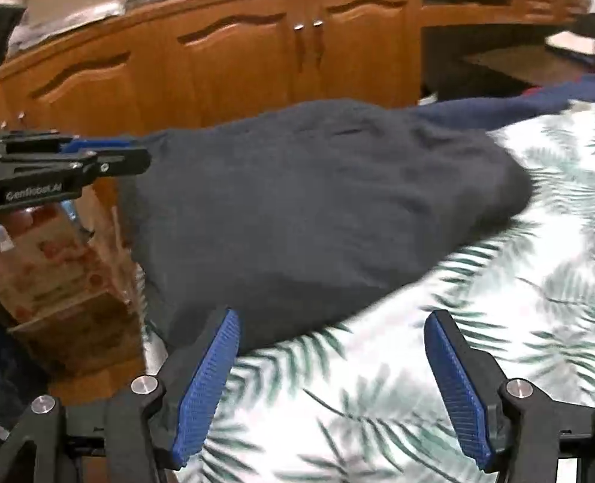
(1) What is the distance between the spot at pixel (286, 370) and the spot at pixel (537, 134), measured point to point? In millimeters, please.
Solution: 514
(2) What is the distance between the spot at pixel (361, 440) and the spot at pixel (87, 180), measured point to point? In millimeters, please.
Solution: 217
(3) What is the distance between the spot at pixel (589, 210) and the spot at pixel (334, 24), measured point to point? In millimeters, please.
Solution: 790
